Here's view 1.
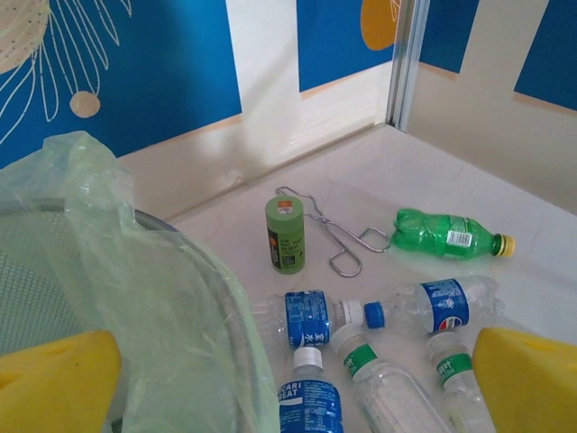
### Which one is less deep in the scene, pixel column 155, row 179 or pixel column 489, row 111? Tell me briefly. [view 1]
Pixel column 155, row 179 is closer.

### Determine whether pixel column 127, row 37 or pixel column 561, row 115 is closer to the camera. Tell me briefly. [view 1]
Pixel column 127, row 37 is nearer the lens.

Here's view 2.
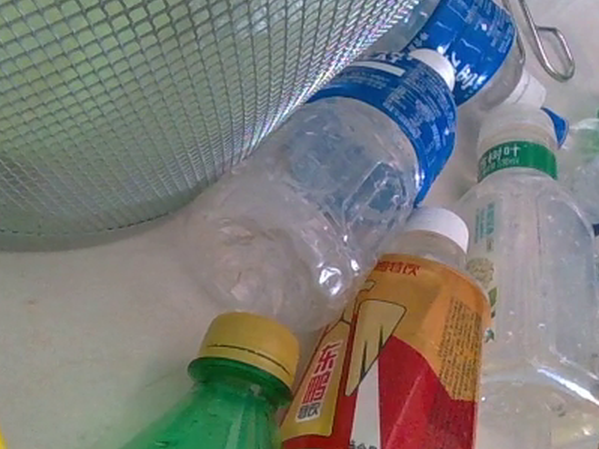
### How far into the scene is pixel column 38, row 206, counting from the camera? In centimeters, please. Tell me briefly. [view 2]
The depth is 15.9 centimeters.

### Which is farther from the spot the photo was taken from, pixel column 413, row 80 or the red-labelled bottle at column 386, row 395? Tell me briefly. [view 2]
Pixel column 413, row 80 is deeper.

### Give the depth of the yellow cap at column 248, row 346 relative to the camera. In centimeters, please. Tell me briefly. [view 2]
Depth: 16.9 centimeters.

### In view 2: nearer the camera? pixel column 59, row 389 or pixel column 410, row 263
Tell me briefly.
I'd say pixel column 59, row 389.

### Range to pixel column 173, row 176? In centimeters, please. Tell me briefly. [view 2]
It's 17.3 centimeters away.

